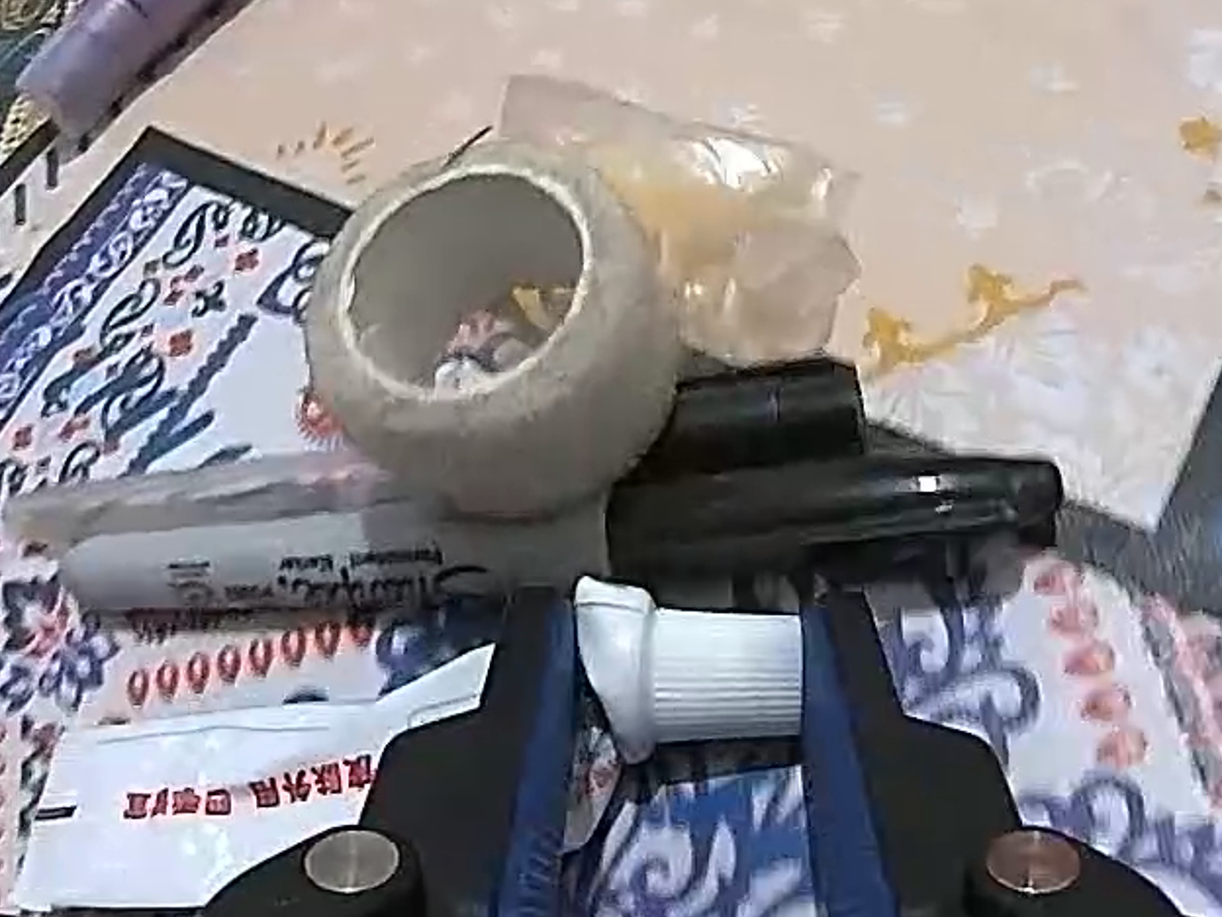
Depth to the tape roll near (492,220), please. Report lengths in cm.
The estimated depth of the tape roll near (492,220) from the camera is 12.6 centimeters.
Width of the tape roll near (492,220) please. Report lengths in cm.
The estimated width of the tape roll near (492,220) is 3.6 centimeters.
